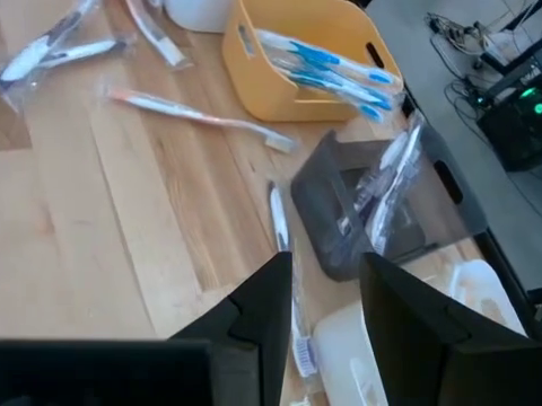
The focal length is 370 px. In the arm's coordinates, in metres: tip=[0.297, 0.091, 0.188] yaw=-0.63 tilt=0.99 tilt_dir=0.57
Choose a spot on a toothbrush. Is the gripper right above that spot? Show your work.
Toothbrush: pixel (148, 102)
Going straight down, the gripper lands at: (172, 356)
Error right in the image ≈ -0.061 m
Error up in the image ≈ 0.213 m
Image right, in the arm's axes = (cos(yaw), sin(yaw)) = (cos(-0.63), sin(-0.63)) = (0.808, -0.589)
Image up, in the arm's axes = (-sin(yaw), cos(yaw)) = (0.589, 0.808)
Move = error right * image right + error up * image up = -0.061 * (0.808, -0.589) + 0.213 * (0.589, 0.808) = (0.076, 0.208) m
Goal = tip + move = (0.297, 0.091) + (0.076, 0.208) = (0.373, 0.299) m
Length of the move = sqrt(0.076^2 + 0.208^2) = 0.221 m
Lined up (within 0.02 m)? 0.221 >= 0.02, so no
